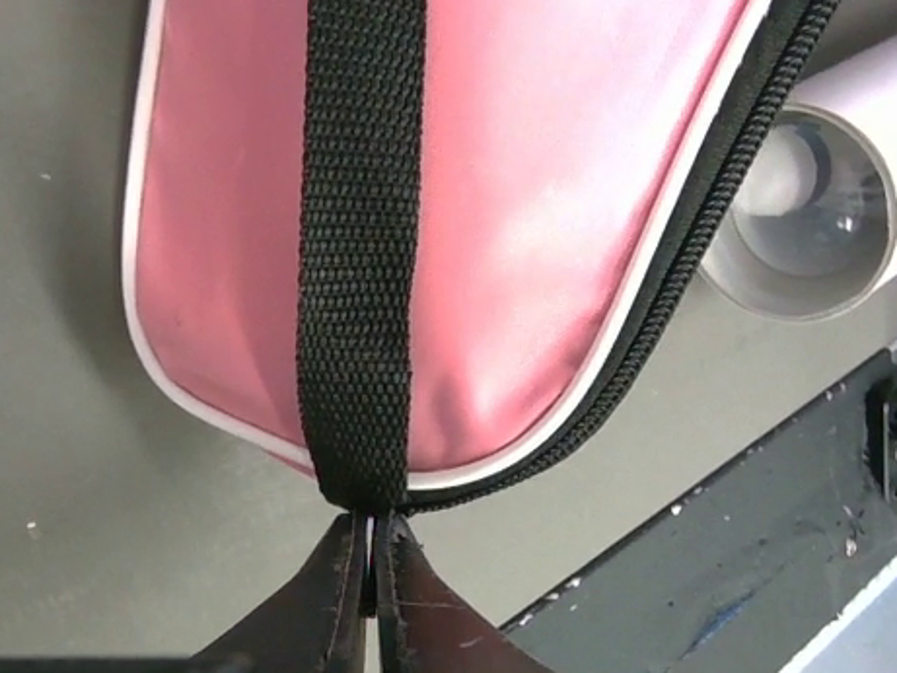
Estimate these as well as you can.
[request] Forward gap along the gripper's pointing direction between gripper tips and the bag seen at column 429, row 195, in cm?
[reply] 1.8cm.
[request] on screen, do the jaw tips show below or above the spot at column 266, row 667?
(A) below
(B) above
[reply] (B) above
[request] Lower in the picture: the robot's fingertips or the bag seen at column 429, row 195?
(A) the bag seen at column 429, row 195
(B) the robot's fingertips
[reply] (B) the robot's fingertips
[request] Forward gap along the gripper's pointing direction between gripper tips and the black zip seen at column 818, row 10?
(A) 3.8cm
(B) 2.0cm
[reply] (A) 3.8cm
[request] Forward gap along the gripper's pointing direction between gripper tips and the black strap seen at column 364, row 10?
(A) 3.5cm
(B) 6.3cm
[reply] (A) 3.5cm
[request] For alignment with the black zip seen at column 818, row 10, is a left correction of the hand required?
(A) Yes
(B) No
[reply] (B) No
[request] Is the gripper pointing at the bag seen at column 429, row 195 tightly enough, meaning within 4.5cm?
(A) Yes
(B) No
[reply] (B) No
